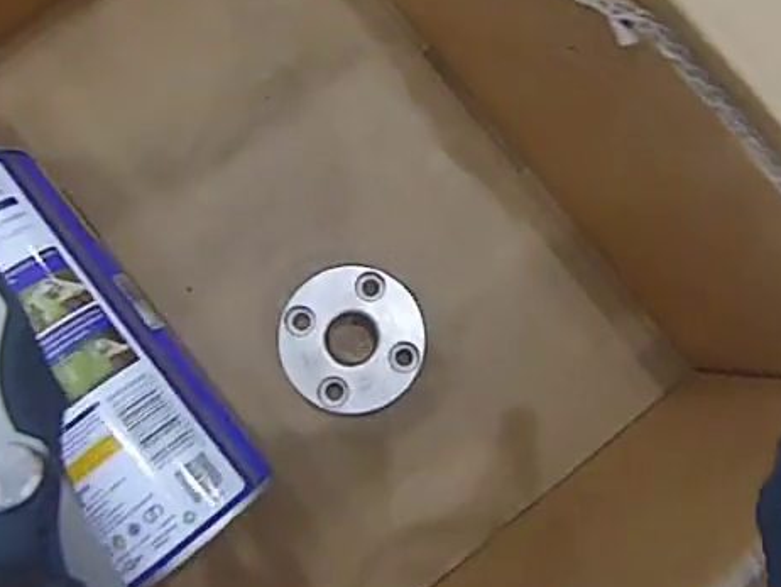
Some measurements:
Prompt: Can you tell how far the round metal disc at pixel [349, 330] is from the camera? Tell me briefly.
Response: About 12.3 inches from the camera.

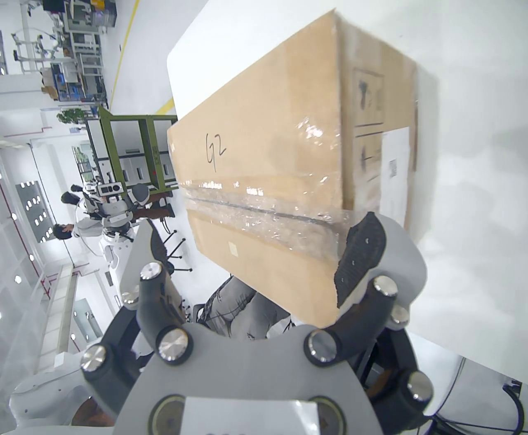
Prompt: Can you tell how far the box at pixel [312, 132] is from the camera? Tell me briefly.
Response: About 5.0 inches from the camera.

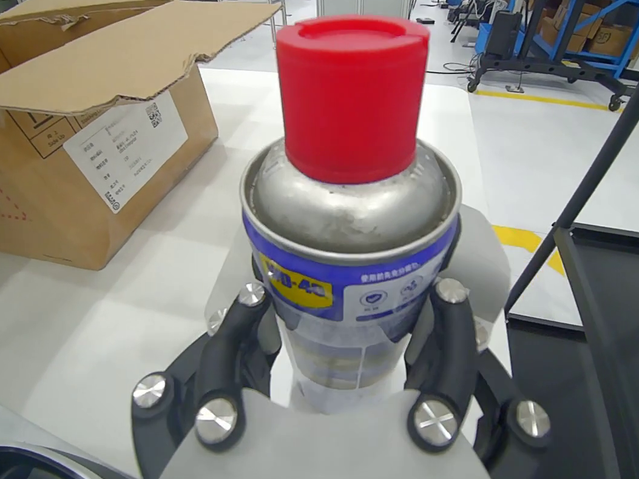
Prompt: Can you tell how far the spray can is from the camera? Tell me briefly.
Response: About 2.8 inches from the camera.

